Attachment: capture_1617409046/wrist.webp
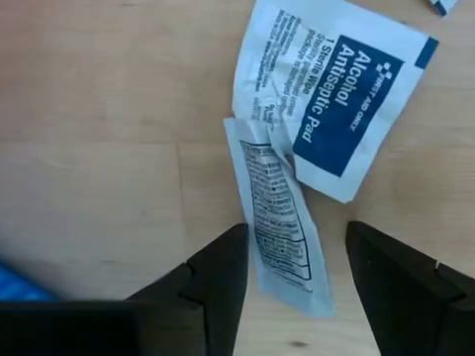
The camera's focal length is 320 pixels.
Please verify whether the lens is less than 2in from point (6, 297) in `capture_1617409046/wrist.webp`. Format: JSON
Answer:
{"value": false}
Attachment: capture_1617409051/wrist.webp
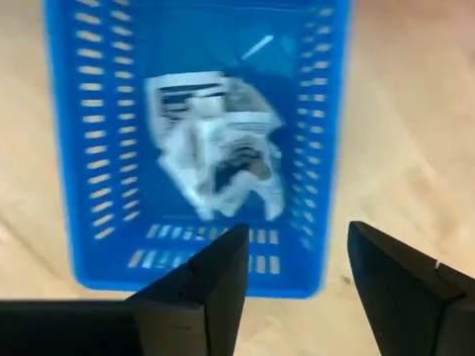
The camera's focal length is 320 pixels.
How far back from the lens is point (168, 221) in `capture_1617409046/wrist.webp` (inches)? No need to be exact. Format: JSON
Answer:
{"value_in": 4}
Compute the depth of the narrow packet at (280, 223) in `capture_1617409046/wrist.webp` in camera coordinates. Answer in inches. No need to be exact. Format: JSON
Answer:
{"value_in": 4}
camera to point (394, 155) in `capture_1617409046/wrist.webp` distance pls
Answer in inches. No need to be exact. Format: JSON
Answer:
{"value_in": 4}
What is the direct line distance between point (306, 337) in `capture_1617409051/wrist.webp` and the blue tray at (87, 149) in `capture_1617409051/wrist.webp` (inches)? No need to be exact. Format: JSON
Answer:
{"value_in": 7}
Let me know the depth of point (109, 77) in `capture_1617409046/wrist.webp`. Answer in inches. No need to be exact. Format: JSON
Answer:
{"value_in": 4}
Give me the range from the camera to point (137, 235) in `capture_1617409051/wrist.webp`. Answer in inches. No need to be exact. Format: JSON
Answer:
{"value_in": 7}
